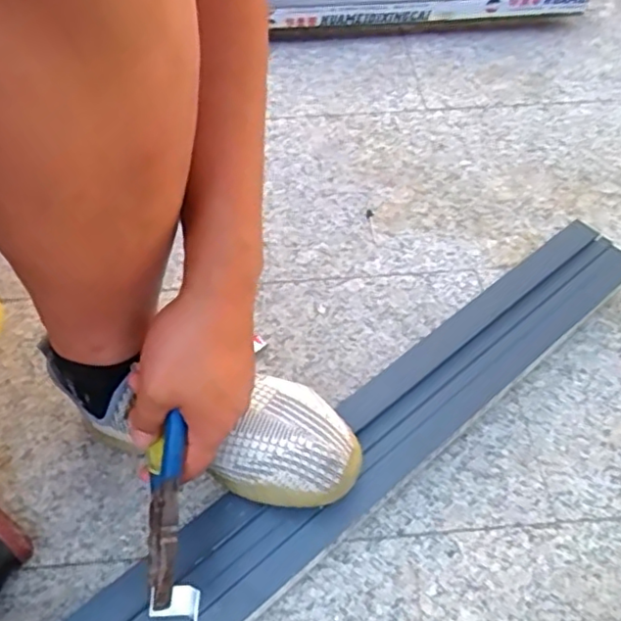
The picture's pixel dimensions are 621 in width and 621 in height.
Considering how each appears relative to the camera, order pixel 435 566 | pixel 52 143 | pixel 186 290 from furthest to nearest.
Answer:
pixel 435 566 → pixel 186 290 → pixel 52 143

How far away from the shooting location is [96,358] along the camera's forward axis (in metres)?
0.458

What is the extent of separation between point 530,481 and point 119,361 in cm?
40.7

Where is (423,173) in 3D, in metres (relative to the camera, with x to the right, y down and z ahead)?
(0.153, -0.185, 0.838)

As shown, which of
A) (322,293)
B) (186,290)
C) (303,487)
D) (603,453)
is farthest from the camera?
(322,293)

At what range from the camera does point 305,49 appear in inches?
38.69

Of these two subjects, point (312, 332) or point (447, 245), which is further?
point (447, 245)

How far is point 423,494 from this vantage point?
596 millimetres

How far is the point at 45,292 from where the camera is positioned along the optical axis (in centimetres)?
39.5

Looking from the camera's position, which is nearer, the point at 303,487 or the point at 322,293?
the point at 303,487

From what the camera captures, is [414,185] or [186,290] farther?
[414,185]

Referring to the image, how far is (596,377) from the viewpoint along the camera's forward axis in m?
0.672

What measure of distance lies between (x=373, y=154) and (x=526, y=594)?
56.3cm

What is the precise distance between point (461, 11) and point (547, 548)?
791 mm

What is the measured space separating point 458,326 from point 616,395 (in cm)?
17.8

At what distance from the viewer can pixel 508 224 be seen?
2.578 feet

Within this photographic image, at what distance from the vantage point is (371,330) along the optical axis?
695 millimetres

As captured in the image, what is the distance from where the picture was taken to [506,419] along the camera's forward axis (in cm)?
64.2

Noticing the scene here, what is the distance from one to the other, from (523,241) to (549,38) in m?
0.413

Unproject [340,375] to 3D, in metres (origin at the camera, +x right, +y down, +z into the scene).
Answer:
(0.032, 0.070, 0.665)

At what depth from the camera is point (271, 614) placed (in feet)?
1.739

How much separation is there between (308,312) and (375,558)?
27.2 cm

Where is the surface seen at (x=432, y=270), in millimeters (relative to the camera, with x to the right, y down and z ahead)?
(146, -48, 744)
